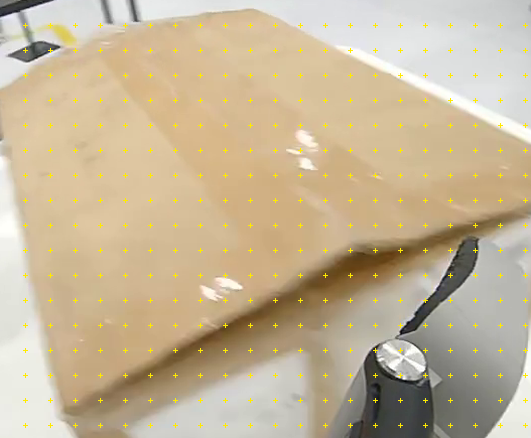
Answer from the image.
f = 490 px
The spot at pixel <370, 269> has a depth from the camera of 19.9 cm.
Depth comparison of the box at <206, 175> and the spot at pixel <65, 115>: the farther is the spot at pixel <65, 115>.
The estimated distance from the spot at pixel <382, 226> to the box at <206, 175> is 8.6 cm.
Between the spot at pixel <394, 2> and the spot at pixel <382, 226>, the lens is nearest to the spot at pixel <382, 226>.
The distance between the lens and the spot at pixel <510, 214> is 21.5 cm.
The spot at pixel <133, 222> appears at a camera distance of 21.7 cm.
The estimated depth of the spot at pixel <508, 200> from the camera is 21.7 cm.
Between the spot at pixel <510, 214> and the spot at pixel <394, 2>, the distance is 270.6 cm.
